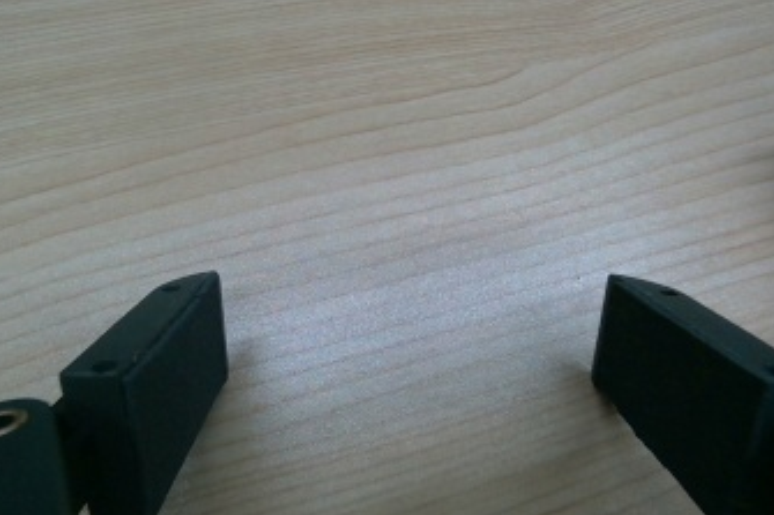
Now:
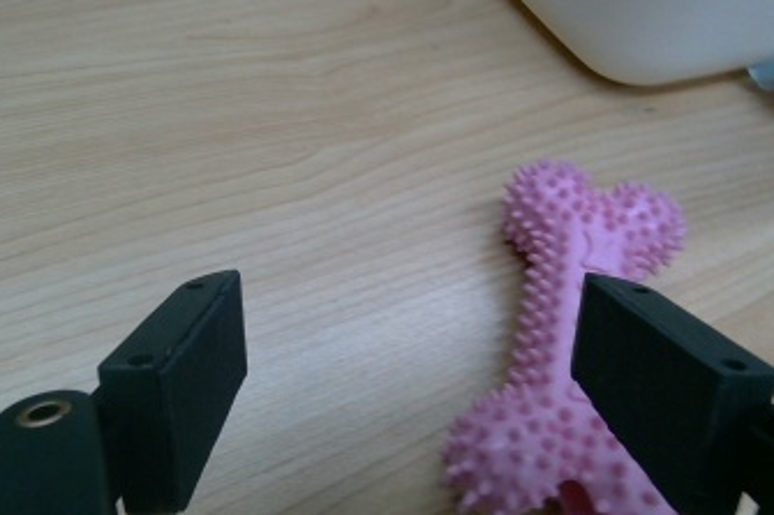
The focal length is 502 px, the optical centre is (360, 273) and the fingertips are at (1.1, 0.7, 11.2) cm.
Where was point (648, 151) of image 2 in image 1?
out of view
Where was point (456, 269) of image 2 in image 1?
[749, 243]
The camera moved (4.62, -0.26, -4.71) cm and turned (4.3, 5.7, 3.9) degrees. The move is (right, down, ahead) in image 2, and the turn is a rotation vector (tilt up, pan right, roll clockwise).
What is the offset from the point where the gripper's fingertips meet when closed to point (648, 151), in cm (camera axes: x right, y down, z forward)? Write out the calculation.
Match in image 1: out of view, so can't triangulate
Estimated depth: about 21.3 cm
Right of the camera = (x - centre x) * depth / focal length = (648 - 360) * 21.3 / 502 = 12.2 cm
Down from the camera = (y - centre y) * depth / focal length = (151 - 273) * 21.3 / 502 = -5.2 cm
Offset = (right, down, depth) - fingertips = (12.2, -5.2, 21.3) - (1.1, 0.7, 11.2) = (11.1, -5.9, 10.1) cm
Would the fingertips close on that exact spot? no
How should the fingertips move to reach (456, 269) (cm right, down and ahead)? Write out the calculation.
Match in image 1: (749, 243)
Lens distortion: small
Corrected for the turn = (749, 243) rotated by (-4.3, -5.7, -3.9) degrees = (672, 259)
Parallax in x = 672 - 456 = 216 px
Pixels from centre = 672 - 360 = 312 px
Depth = (focal length * move right - pixels from centre * move ahead) / parallax = (502 * 4.62 - 312 * (-4.71)) / 216 = (2319.24 - (-1469.52)) / 216 = 3788.76 / 216 = 17.5 cm
Right of the camera = (x - centre x) * depth / focal length = (456 - 360) * 17.5 / 502 = 3.3 cm
Down from the camera = (y - centre y) * depth / focal length = (269 - 273) * 17.5 / 502 = -0.1 cm
Offset = (right, down, depth) - fingertips = (3.3, -0.1, 17.5) - (1.1, 0.7, 11.2) = (2.2, -0.8, 6.3) cm
Would the fingertips close on that exact spot? no
